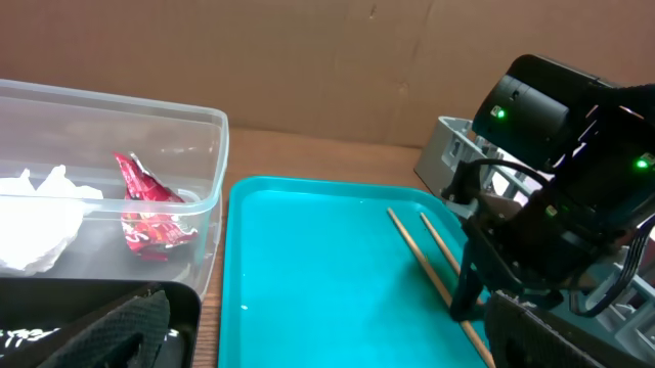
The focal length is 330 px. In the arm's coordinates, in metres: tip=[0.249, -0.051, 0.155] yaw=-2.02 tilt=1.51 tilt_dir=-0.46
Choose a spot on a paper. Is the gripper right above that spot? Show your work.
Paper: at (39, 220)
Where the gripper would land: below the image
Gap right in the image ≈ -0.168 m
Gap up in the image ≈ 0.104 m
Image right, in the arm's axes = (cos(yaw), sin(yaw)) = (cos(-2.02), sin(-2.02)) = (-0.434, -0.901)
Image up, in the arm's axes = (-sin(yaw), cos(yaw)) = (0.901, -0.434)
Move = gap right × image right + gap up × image up = -0.168 × (-0.434, -0.901) + 0.104 × (0.901, -0.434) = (0.167, 0.106) m
New position = tip + move = (0.249, -0.051) + (0.167, 0.106) = (0.416, 0.055) m
Length of the move = √(0.167² + 0.106²) = 0.198 m
Lined up (within 0.02 m)? 0.198 ≥ 0.02, so no
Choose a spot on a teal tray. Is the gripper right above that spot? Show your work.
Teal tray: at (333, 303)
Where the gripper would land: below the image
Gap right in the image ≈ 0.045 m
Gap up in the image ≈ 0.145 m
Image right, in the arm's axes = (cos(yaw), sin(yaw)) = (cos(-2.02), sin(-2.02)) = (-0.434, -0.901)
Image up, in the arm's axes = (-sin(yaw), cos(yaw)) = (0.901, -0.434)
Move = gap right × image right + gap up × image up = 0.045 × (-0.434, -0.901) + 0.145 × (0.901, -0.434) = (0.111, -0.103) m
New position = tip + move = (0.249, -0.051) + (0.111, -0.103) = (0.360, -0.154) m
Length of the move = √(0.111² + (-0.103)²) = 0.151 m
Lined up (within 0.02 m)? 0.151 ≥ 0.02, so no
